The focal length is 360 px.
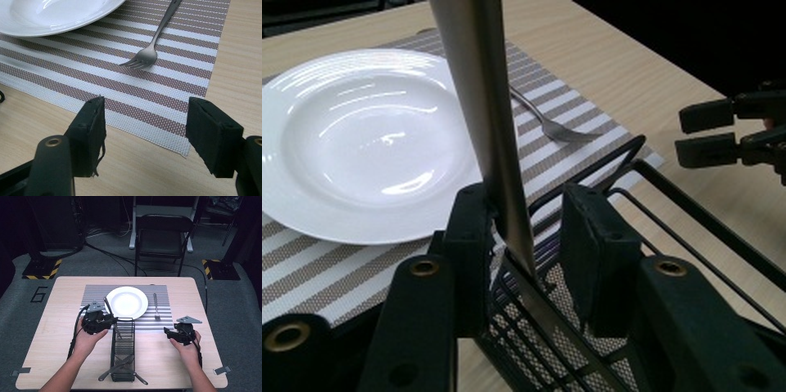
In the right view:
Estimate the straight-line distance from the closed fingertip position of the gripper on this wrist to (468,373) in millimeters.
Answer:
144

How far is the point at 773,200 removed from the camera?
14.15 inches

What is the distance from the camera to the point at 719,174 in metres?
0.37

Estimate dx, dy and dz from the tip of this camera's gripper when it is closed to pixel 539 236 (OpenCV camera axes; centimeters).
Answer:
(1.1, 2.4, 16.8)

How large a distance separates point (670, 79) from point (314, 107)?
1.333ft

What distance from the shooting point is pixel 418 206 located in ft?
0.82

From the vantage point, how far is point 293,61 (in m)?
0.35

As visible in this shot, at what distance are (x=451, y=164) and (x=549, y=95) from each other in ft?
0.51

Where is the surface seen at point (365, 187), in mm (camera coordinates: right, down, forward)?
(-123, -7, 267)

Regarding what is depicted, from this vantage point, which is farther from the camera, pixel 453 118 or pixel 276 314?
pixel 453 118

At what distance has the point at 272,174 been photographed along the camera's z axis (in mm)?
231

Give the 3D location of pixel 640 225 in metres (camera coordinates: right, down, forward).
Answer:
(0.098, 0.026, 0.308)

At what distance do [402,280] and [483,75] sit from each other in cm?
4.0

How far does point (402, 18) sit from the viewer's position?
43.1 cm

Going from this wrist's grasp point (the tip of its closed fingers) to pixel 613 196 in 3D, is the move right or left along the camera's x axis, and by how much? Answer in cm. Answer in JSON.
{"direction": "right", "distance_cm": 7.7}

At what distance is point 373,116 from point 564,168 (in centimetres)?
17.9

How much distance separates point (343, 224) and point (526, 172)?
159 mm

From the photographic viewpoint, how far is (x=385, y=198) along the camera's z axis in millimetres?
264

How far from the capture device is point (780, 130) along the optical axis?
0.822ft

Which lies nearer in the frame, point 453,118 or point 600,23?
point 453,118

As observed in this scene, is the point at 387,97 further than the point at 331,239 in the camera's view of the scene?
Yes

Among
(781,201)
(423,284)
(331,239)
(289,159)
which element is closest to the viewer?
(423,284)

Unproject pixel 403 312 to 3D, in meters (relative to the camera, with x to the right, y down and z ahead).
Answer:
(-0.020, 0.019, 0.057)

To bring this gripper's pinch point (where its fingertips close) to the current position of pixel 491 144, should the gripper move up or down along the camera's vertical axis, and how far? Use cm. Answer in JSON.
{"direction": "up", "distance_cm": 1.7}

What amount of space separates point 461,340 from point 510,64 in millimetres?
315

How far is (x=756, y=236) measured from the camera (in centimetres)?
32.7

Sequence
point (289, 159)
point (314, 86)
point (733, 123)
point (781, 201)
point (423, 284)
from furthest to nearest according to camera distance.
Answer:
point (781, 201) > point (733, 123) > point (314, 86) > point (289, 159) > point (423, 284)
